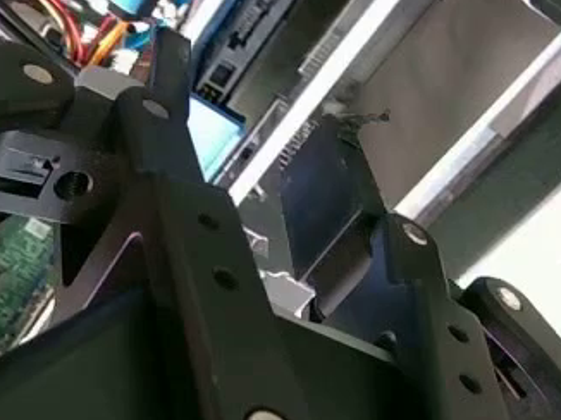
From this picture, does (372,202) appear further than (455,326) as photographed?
Yes

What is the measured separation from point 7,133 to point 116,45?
0.195 m

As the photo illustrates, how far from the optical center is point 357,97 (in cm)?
35.7

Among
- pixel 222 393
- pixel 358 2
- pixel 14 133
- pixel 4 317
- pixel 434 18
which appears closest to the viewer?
pixel 222 393

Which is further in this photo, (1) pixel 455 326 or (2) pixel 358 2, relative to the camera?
(2) pixel 358 2

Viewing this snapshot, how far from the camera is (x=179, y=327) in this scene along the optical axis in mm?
74

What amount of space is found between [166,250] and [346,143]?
0.248 ft

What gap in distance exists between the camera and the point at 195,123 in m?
0.198

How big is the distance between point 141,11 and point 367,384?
0.104 m

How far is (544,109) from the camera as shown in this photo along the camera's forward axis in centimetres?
18.1

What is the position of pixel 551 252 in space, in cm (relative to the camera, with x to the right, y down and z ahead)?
(15.6, 2.3, 42.0)

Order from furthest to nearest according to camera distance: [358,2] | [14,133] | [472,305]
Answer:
[358,2], [472,305], [14,133]

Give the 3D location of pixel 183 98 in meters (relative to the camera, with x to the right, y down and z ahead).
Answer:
(-0.018, -0.021, 0.124)

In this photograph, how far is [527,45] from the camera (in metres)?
0.195

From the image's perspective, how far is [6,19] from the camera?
26.0 cm

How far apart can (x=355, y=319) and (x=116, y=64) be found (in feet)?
0.650

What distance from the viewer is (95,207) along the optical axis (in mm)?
107

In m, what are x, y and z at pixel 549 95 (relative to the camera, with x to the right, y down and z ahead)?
(0.068, -0.030, 0.181)

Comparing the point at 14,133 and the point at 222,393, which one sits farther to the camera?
the point at 14,133

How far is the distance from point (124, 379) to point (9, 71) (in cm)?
5.3

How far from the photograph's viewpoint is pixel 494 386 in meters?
0.092

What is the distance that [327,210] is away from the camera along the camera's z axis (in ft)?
0.446
